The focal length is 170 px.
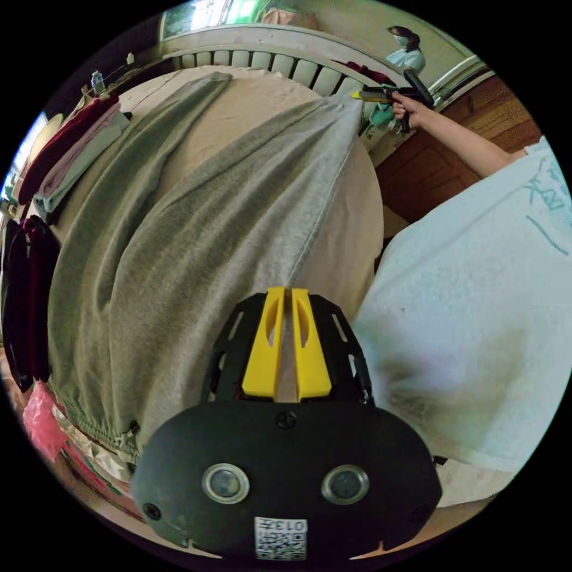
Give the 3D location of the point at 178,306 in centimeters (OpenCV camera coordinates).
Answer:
(-16.0, 2.2, 21.1)

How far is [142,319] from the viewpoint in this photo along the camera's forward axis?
18.9cm

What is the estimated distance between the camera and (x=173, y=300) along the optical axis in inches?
8.15

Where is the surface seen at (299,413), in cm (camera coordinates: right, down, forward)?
(0.4, 4.2, 4.8)

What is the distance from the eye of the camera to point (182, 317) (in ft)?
0.698

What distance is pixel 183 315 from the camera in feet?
0.701

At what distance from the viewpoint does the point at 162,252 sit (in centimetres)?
21.0

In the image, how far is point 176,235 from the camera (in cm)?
21.7

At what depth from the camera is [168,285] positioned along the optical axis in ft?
0.678

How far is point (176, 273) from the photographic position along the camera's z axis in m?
0.210

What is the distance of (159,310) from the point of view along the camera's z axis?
0.650ft
